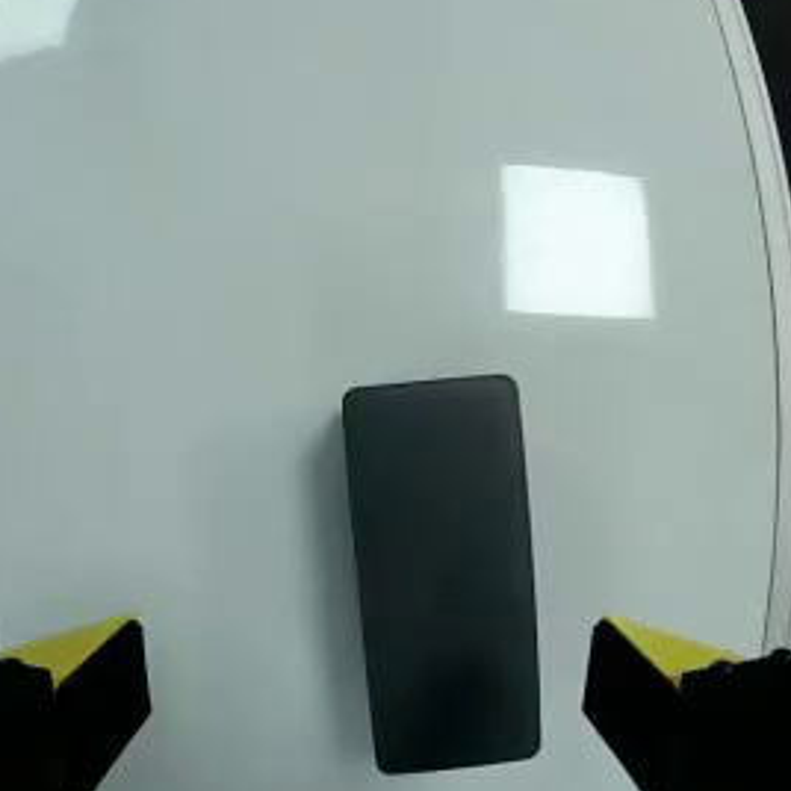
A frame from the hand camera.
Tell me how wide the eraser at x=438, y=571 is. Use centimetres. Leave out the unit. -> 4.5
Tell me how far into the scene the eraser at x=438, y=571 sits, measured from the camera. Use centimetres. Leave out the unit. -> 15.2
